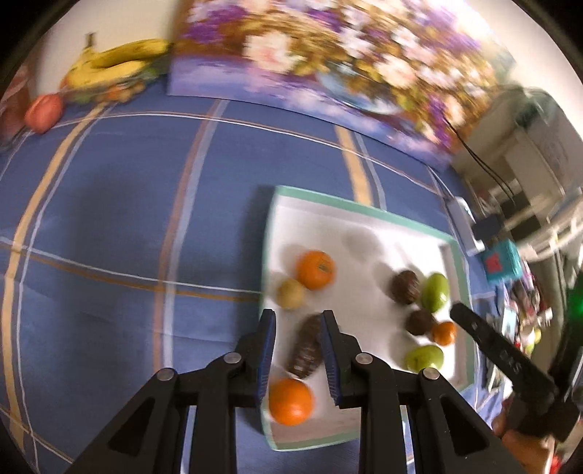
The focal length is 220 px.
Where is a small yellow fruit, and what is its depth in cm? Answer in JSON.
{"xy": [290, 294], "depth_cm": 17.6}
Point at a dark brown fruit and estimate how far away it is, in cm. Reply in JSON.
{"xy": [306, 346], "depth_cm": 15.8}
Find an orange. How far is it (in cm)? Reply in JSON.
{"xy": [292, 401], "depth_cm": 13.4}
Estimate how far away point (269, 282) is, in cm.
19.4
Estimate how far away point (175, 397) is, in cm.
5.2
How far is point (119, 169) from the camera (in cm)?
18.0
